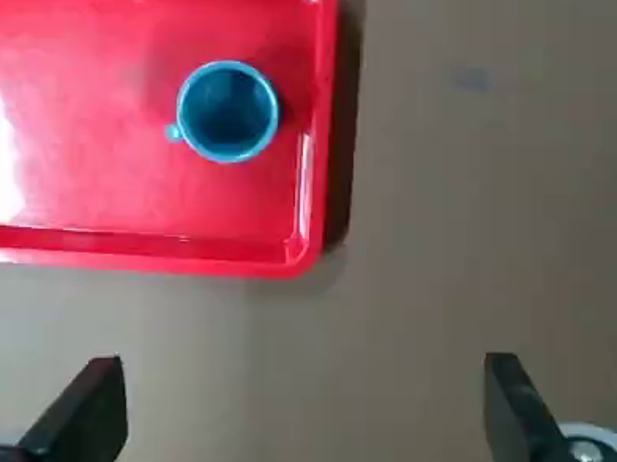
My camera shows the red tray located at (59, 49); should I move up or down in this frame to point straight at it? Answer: up
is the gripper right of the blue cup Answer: yes
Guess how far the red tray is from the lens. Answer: 51.3 centimetres
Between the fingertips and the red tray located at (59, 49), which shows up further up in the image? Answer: the red tray located at (59, 49)
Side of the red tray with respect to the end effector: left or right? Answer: left
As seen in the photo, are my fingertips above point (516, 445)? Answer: yes
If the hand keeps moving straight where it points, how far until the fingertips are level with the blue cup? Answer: 37.0 centimetres
